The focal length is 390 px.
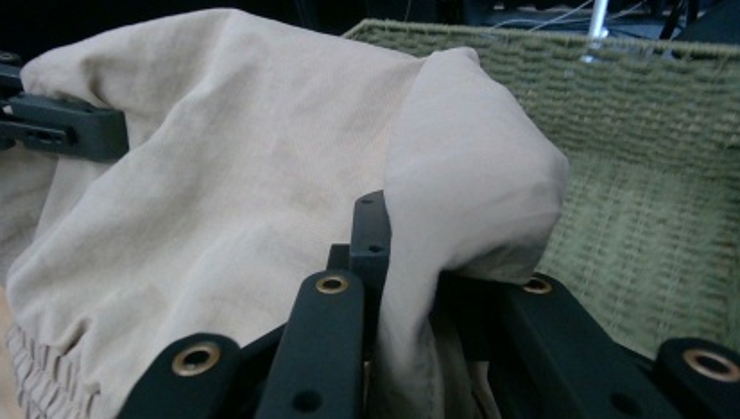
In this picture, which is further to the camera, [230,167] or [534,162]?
[230,167]

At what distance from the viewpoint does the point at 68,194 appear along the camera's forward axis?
176 mm

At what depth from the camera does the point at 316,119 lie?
13.7cm

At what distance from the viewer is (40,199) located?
179 mm

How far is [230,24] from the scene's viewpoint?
0.539 feet

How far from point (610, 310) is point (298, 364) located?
29.0 centimetres

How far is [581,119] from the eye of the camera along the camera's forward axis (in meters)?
0.356

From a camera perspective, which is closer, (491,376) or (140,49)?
(491,376)

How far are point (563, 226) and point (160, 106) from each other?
0.307m

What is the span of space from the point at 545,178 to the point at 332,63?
0.101 metres

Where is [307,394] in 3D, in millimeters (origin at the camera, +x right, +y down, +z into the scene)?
(-8, 24, 50)

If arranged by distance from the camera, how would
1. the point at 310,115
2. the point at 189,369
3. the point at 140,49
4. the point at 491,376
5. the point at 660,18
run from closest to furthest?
the point at 189,369
the point at 491,376
the point at 310,115
the point at 140,49
the point at 660,18

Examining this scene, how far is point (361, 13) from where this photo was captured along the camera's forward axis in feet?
5.678

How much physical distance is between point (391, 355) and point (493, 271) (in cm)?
2.4

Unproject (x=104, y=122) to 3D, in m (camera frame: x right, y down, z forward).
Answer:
(-0.113, -0.037, 0.165)

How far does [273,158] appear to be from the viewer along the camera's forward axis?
0.144 m

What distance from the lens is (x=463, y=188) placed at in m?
0.064

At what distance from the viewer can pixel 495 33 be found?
0.353 metres

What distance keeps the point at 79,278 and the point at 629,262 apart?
343mm

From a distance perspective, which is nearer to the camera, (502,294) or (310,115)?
(502,294)

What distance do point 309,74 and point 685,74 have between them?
30.2 centimetres

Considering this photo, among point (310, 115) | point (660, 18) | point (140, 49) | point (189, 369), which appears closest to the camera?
point (189, 369)

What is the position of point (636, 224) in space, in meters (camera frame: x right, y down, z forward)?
(0.218, 0.012, 0.315)
